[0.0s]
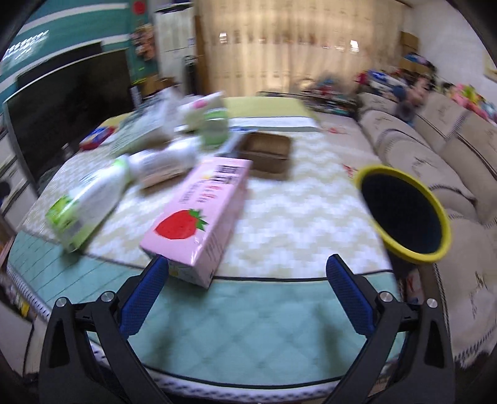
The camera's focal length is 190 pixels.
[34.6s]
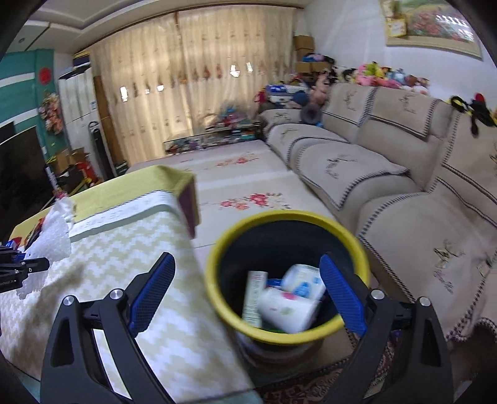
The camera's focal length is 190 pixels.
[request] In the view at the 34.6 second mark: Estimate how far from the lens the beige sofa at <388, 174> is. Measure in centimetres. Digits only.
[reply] 79.9
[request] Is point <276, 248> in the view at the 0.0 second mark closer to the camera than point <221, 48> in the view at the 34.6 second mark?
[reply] yes
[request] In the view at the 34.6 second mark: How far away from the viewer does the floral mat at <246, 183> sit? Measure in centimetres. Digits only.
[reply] 142.1
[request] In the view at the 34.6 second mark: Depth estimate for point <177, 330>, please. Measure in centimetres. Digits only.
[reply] 13.9
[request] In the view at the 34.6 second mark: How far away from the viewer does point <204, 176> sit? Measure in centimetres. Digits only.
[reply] 160.8
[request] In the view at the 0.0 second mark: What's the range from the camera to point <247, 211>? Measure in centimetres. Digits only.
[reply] 19.1
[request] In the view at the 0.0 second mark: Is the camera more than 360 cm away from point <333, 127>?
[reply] no
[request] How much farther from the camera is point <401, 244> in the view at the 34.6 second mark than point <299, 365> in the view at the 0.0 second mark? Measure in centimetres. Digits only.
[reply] 40.7
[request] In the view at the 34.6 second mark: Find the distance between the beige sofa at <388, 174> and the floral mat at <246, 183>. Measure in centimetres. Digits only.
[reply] 98.1
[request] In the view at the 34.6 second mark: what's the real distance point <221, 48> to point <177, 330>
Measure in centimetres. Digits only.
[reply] 287.7
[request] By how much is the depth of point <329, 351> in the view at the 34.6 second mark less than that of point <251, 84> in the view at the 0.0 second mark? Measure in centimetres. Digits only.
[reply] 184.7
